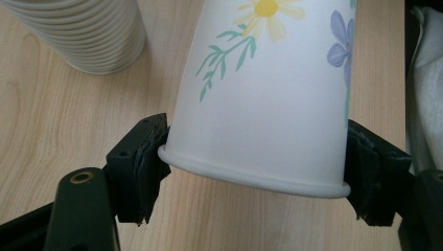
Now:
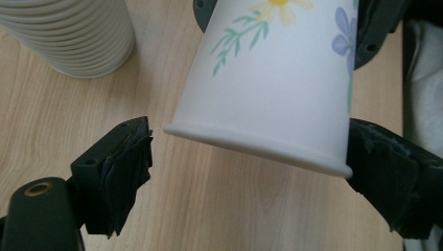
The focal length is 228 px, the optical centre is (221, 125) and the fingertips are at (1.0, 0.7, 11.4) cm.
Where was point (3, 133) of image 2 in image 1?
[30, 127]
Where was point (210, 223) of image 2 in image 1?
[222, 206]
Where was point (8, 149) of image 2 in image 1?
[35, 141]
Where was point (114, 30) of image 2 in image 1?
[128, 28]
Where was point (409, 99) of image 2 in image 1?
[412, 86]
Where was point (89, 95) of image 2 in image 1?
[105, 90]
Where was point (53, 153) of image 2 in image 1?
[75, 144]
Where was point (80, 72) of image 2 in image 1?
[96, 69]
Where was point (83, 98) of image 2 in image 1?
[100, 93]
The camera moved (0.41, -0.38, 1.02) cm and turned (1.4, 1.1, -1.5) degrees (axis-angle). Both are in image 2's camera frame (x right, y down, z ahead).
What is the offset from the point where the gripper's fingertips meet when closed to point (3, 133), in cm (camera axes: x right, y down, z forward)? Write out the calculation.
In image 1: (30, 127)
Lens distortion: small
Corrected for the turn = (30, 127) rotated by (-1.4, -1.1, 1.5) degrees = (22, 128)
Parallax in x = 22 − 3 = 19 px
Pixels from centre = 22 − 221 = -199 px
Depth = (focal length × move right − pixels from centre × move ahead) / parallax = (228 × 0.41 − (-199) × 1.02) / 19 = (93.48 − (-202.98)) / 19 = 296.46 / 19 = 15.6 cm
Right of the camera ≈ -15.1 cm
Down from the camera ≈ 0.5 cm
Offset = (right, down, depth) − fingertips = (-15.1, 0.5, 15.6) − (1.0, 0.7, 11.4) = (-16.1, -0.2, 4.2) cm
Between the fingers? no
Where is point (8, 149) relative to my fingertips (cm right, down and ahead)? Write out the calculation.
In image 1: (35, 141)
Lens distortion: small
Corrected for the turn = (35, 141) rotated by (-1.4, -1.1, 1.5) degrees = (27, 142)
Parallax in x = 27 − 8 = 19 px
Pixels from centre = 27 − 221 = -194 px
Depth = (focal length × move right − pixels from centre × move ahead) / parallax = (228 × 0.41 − (-194) × 1.02) / 19 = (93.48 − (-197.88)) / 19 = 291.36 / 19 = 15.3 cm
Right of the camera = (x − centre x) × depth / focal length = (8 − 221) × 15.3 / 228 = -14.3 cm
Down from the camera = (y − centre y) × depth / focal length = (149 − 125) × 15.3 / 228 = 1.6 cm
Offset = (right, down, depth) − fingertips = (-14.3, 1.6, 15.3) − (1.0, 0.7, 11.4) = (-15.3, 0.9, 3.9) cm
Between the fingers? no
